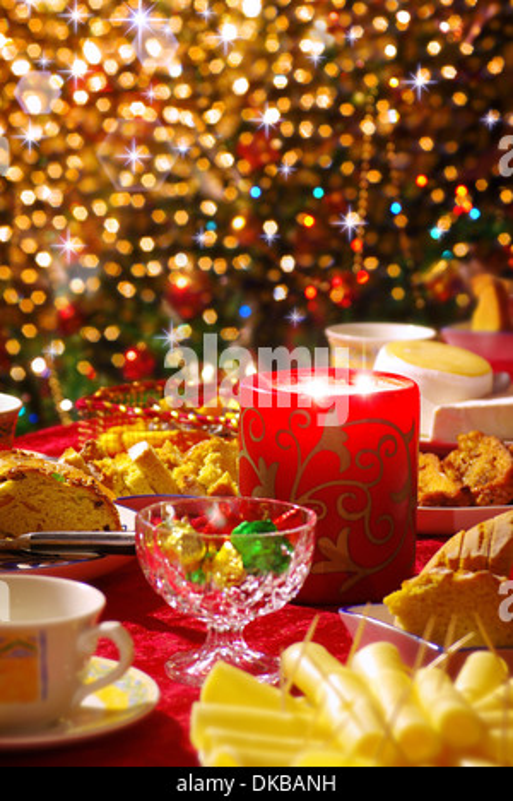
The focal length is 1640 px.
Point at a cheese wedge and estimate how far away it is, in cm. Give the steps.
Pixel: (438, 373)
Edges: (378, 356), (491, 391)
Span in pixels = √((491 - 378)² + (391 - 356)²) = 118 px
Actual span ≈ 8.5 cm
Distance from the camera = focal length × actual span / span in pixels = 1640 × 8.5 / 118 = 118.1 cm
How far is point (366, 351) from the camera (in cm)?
131.9
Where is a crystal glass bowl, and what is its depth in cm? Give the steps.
Pixel: (224, 572)
Edges: (199, 685), (231, 498)
Span in pixels = √((231 - 199)² + (685 - 498)²) = 190 px
Actual span ≈ 9.4 cm
Distance from the camera = focal length × actual span / span in pixels = 1640 × 9.4 / 190 = 81.1 cm
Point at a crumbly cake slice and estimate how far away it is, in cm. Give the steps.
Pixel: (440, 485)
Edges: (419, 454), (460, 505)
Span in pixels = √((460 - 419)² + (505 - 454)²) = 65 px
Actual span ≈ 4.1 cm
Distance from the camera = focal length × actual span / span in pixels = 1640 × 4.1 / 65 = 103.4 cm
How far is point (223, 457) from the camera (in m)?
1.077
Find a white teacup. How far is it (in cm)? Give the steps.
Pixel: (368, 341)
Edges: (330, 350), (435, 329)
Span in pixels = √((435 - 330)² + (350 - 329)²) = 107 px
Actual span ≈ 8.6 cm
Distance from the camera = focal length × actual span / span in pixels = 1640 × 8.6 / 107 = 131.8 cm
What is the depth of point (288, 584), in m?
0.818
